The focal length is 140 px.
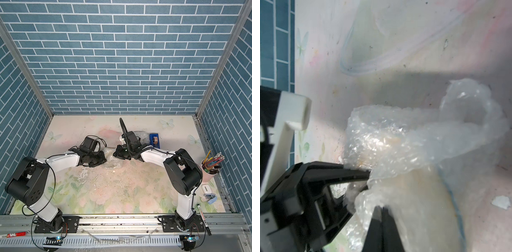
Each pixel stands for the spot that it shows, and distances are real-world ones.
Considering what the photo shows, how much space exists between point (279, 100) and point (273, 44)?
0.486 m

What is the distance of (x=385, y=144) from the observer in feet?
0.390

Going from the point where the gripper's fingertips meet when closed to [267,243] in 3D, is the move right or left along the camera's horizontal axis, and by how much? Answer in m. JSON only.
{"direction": "left", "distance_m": 0.081}

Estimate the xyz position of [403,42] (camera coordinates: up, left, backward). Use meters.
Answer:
(0.093, -0.020, -0.174)

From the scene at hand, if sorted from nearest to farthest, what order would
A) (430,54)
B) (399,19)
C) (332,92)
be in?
(430,54) < (399,19) < (332,92)

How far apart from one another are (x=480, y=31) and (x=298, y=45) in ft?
1.653

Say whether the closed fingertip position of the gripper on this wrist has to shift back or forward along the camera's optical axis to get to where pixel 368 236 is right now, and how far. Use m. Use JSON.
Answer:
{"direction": "back", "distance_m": 0.027}

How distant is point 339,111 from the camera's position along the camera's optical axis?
276 mm

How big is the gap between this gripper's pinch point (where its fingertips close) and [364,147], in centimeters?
5.1

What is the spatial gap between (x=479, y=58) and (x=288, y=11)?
60.4 centimetres

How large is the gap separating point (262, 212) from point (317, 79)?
0.312 metres

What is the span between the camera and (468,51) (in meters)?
0.130

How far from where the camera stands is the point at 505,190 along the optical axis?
116 millimetres

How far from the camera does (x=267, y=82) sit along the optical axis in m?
0.455

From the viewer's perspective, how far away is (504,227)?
0.383ft

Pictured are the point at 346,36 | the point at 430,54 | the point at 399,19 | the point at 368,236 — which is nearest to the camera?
the point at 368,236

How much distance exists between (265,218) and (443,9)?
223 millimetres

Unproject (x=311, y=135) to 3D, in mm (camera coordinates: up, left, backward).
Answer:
(-26, 209, -384)

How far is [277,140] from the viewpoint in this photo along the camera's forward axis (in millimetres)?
118

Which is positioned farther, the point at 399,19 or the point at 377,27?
the point at 377,27

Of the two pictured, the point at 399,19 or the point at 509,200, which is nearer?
the point at 509,200

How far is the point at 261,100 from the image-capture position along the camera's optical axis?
113mm

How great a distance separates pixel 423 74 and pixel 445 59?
2.4 centimetres

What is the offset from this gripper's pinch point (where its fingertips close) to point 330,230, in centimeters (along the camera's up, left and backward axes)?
(-4.1, 4.9, -3.7)

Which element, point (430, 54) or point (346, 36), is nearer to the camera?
point (430, 54)

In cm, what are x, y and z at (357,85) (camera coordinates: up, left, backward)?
(6.2, 4.7, -23.4)

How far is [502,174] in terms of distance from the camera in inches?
4.60
